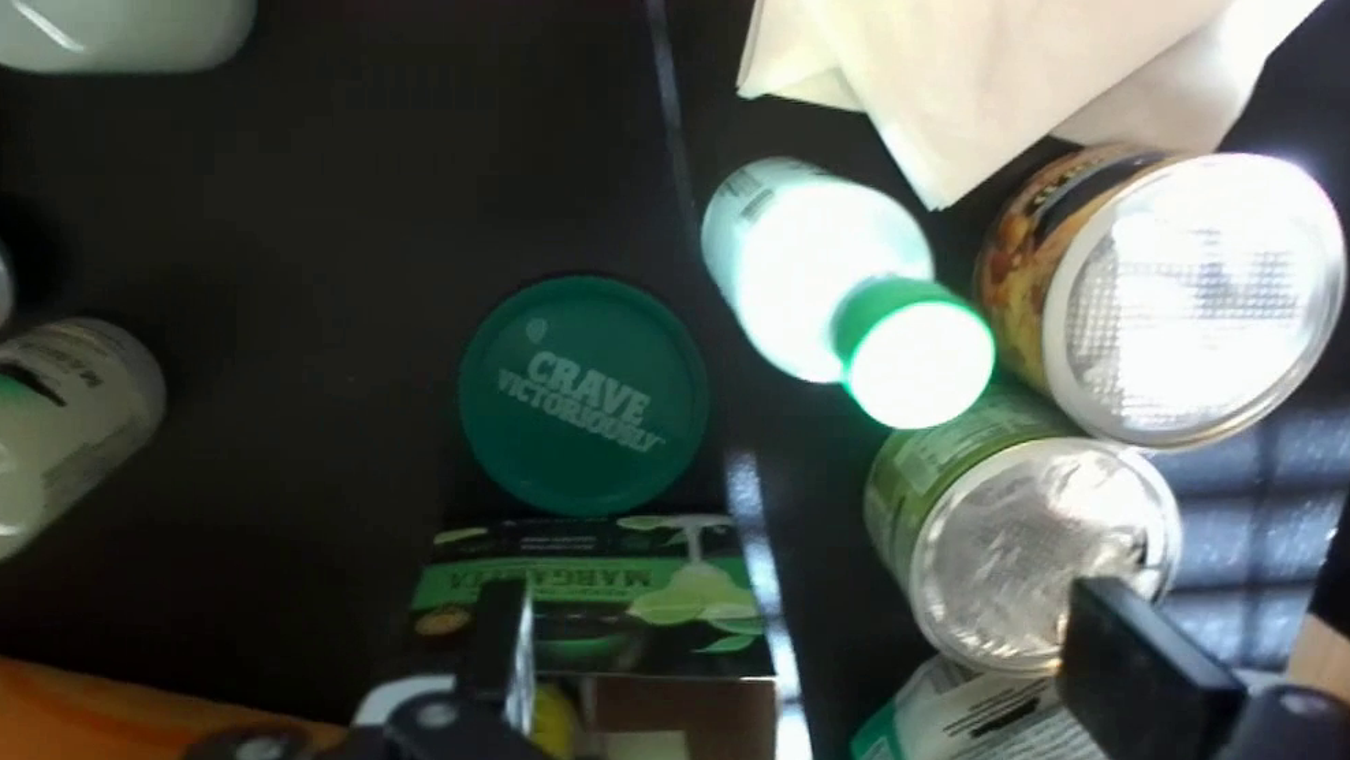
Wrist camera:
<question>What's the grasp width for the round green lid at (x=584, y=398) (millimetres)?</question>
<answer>About 88 millimetres.</answer>
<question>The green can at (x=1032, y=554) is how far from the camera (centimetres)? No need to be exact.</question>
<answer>About 32 centimetres.</answer>
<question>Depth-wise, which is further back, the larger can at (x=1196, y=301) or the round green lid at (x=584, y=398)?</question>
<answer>The round green lid.</answer>
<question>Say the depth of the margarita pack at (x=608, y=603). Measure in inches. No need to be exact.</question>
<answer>About 12 inches.</answer>
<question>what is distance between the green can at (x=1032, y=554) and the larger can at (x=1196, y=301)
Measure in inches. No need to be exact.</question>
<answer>About 3 inches.</answer>
